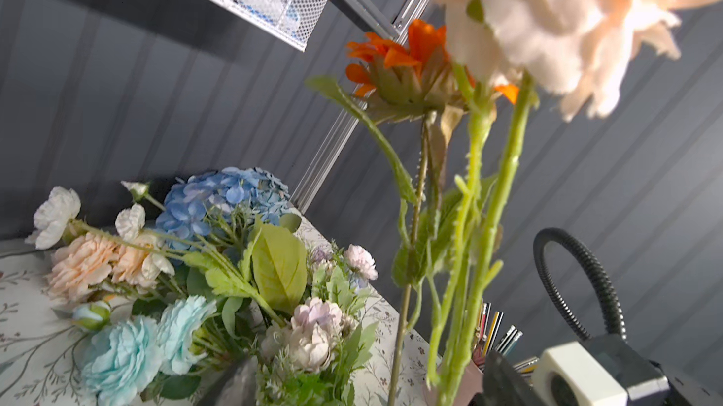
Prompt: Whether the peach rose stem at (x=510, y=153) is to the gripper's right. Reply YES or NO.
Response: YES

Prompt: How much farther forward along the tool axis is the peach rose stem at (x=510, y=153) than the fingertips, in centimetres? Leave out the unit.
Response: 2.9

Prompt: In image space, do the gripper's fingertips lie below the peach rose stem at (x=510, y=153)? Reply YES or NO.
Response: YES

